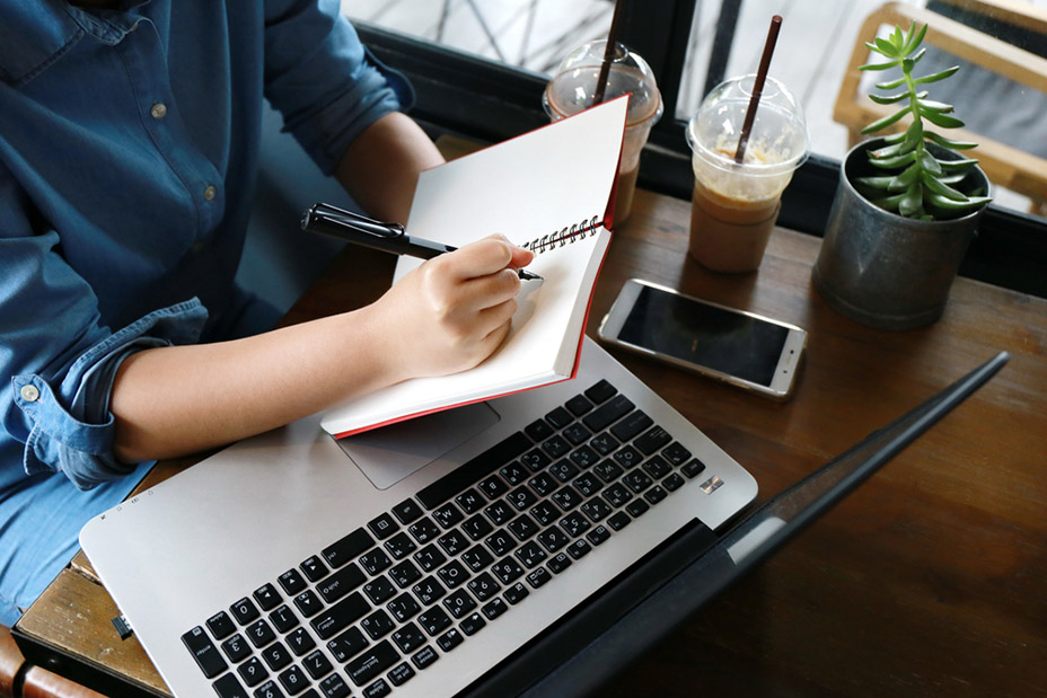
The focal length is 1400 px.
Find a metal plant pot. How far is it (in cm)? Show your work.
Location: (889, 254)
Edges: (867, 324), (932, 146)
Apparent span = sqrt((932 - 867)^2 + (324 - 146)^2) = 189 px
Real span: about 12.6 cm
Distance = focal length * real span / apparent span = 1400 * 12.6 / 189 = 93.3 cm
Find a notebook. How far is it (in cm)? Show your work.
Location: (535, 218)
Edges: (349, 434), (626, 96)
Apparent span = sqrt((626 - 349)^2 + (434 - 96)^2) = 437 px
Real span: about 26.3 cm
Distance = focal length * real span / apparent span = 1400 * 26.3 / 437 = 84.3 cm
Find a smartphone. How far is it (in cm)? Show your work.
Location: (705, 337)
Edges: (610, 308), (798, 367)
Apparent span = sqrt((798 - 610)^2 + (367 - 308)^2) = 197 px
Real span: about 13.3 cm
Distance = focal length * real span / apparent span = 1400 * 13.3 / 197 = 94.5 cm
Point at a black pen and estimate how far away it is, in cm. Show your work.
Location: (376, 233)
Edges: (304, 213), (538, 276)
Apparent span = sqrt((538 - 304)^2 + (276 - 213)^2) = 242 px
Real span: about 14.2 cm
Distance = focal length * real span / apparent span = 1400 * 14.2 / 242 = 82.1 cm
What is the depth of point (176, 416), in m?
0.832
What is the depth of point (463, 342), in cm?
80.0
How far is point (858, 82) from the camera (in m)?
1.104
